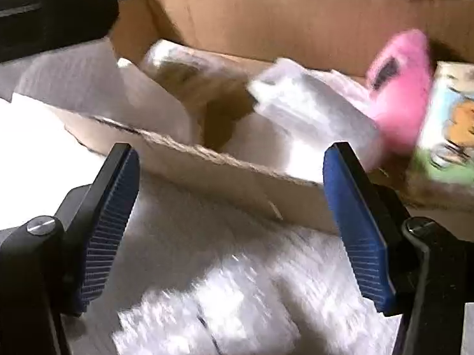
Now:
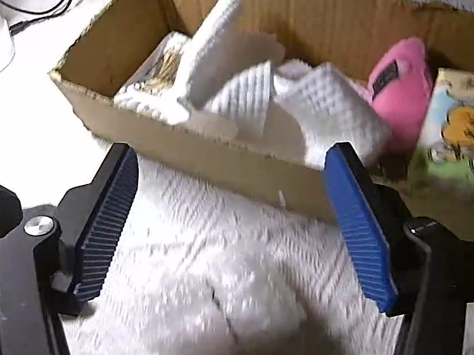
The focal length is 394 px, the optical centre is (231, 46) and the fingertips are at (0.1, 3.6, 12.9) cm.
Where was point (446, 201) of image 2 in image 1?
[452, 210]
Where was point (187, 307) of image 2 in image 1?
[172, 326]
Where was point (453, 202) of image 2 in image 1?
[460, 210]
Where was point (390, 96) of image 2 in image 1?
[389, 94]
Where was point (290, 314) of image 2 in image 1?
[283, 333]
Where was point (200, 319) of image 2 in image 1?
[185, 339]
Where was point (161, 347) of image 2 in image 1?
out of view
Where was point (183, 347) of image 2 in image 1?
out of view
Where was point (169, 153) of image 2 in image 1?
[158, 165]
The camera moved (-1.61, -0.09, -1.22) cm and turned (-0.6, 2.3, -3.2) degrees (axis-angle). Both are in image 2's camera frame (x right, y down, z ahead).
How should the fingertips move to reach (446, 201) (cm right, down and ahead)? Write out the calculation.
In image 1: (452, 210)
Lens distortion: too large to triangulate
Estimated depth ≈ 12.7 cm
Right of the camera ≈ 8.3 cm
Down from the camera ≈ 6.0 cm
Offset = (right, down, depth) − fingertips = (8.3, 6.0, 12.7) − (0.1, 3.6, 12.9) = (8.2, 2.4, -0.2) cm
Between the fingers? no
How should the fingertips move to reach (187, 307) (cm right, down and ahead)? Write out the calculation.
In image 1: (172, 326)
Lens distortion: too large to triangulate
Estimated depth ≈ 13.5 cm
Right of the camera ≈ -1.8 cm
Down from the camera ≈ 10.7 cm
Offset = (right, down, depth) − fingertips = (-1.8, 10.7, 13.5) − (0.1, 3.6, 12.9) = (-1.9, 7.1, 0.6) cm
Between the fingers? no
